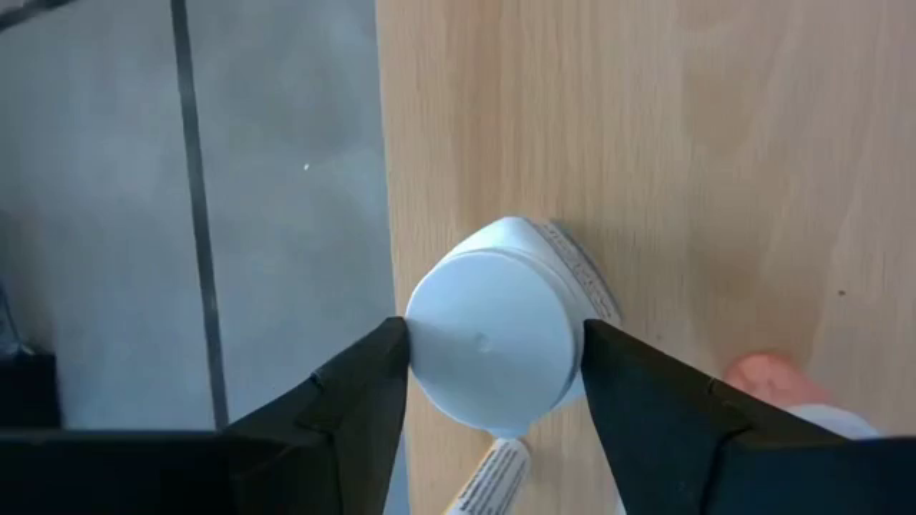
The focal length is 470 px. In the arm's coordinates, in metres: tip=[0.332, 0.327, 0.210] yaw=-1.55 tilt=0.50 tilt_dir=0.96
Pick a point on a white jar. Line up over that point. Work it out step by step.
White jar: at (493, 344)
Where the gripper would land: (503, 342)
Offset right in the picture ≈ 0.002 m
Offset up in the picture ≈ 0.003 m
Picture right, in the arm's axes = (cos(yaw), sin(yaw)) = (cos(-1.55), sin(-1.55)) = (0.021, -1.000)
Picture up, in the arm's axes = (-sin(yaw), cos(yaw)) = (1.000, 0.021)
Move = offset right * picture right + offset up * picture up = 0.002 * (0.021, -1.000) + 0.003 * (1.000, 0.021) = (0.003, -0.002) m
Goal = tip + move = (0.332, 0.327) + (0.003, -0.002) = (0.335, 0.325) m
Length of the move = sqrt(0.003^2 + (-0.002)^2) = 0.004 m
Lined up before moving (within 0.02 m)? 0.004 < 0.02, so yes
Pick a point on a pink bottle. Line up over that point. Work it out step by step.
Pink bottle: at (775, 385)
Where the gripper would land: (503, 342)
Offset right in the picture ≈ 0.067 m
Offset up in the picture ≈ -0.022 m
Picture right, in the arm's axes = (cos(yaw), sin(yaw)) = (cos(-1.55), sin(-1.55)) = (0.021, -1.000)
Picture up, in the arm's axes = (-sin(yaw), cos(yaw)) = (1.000, 0.021)
Move = offset right * picture right + offset up * picture up = 0.067 * (0.021, -1.000) + (-0.022) * (1.000, 0.021) = (-0.021, -0.067) m
Goal = tip + move = (0.332, 0.327) + (-0.021, -0.067) = (0.311, 0.260) m
Length of the move = sqrt((-0.021)^2 + (-0.067)^2) = 0.070 m
Lined up before moving (within 0.02 m)? 0.070 >= 0.02, so no
